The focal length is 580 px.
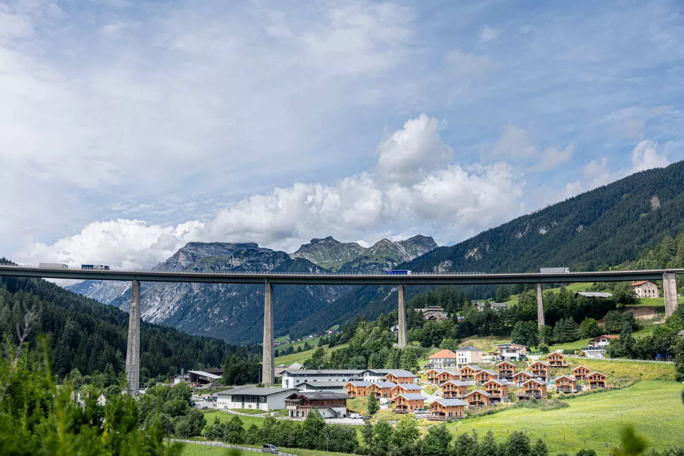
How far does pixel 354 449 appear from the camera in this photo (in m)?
68.7

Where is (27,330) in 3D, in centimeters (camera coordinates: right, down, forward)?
(-775, 252, 1432)

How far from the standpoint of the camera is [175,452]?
18.7m

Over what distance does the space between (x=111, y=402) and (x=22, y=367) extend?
6270 mm

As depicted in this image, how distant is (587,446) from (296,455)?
30853 millimetres

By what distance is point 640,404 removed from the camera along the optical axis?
243 ft

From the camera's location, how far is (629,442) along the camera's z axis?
27.5ft

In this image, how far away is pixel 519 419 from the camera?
75250 mm

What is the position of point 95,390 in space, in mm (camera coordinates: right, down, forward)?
(-10141, 6676, 23922)

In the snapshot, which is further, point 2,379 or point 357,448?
point 357,448

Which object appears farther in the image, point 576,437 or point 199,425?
point 199,425

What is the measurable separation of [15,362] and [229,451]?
10364mm

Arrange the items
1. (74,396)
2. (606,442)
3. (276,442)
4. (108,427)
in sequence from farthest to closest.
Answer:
1. (276,442)
2. (606,442)
3. (74,396)
4. (108,427)

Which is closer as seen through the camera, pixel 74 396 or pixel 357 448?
pixel 74 396

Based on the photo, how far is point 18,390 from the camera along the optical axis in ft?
79.1

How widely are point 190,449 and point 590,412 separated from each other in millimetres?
48791

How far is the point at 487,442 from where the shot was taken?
2392 inches

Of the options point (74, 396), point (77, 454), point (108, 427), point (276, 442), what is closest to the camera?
point (77, 454)

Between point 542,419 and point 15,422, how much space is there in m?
66.6

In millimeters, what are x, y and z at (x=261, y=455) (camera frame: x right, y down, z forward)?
(-8664, 24391, 62500)

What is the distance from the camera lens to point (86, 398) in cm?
2342

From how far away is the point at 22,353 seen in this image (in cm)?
2866

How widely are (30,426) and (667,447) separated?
2263 inches
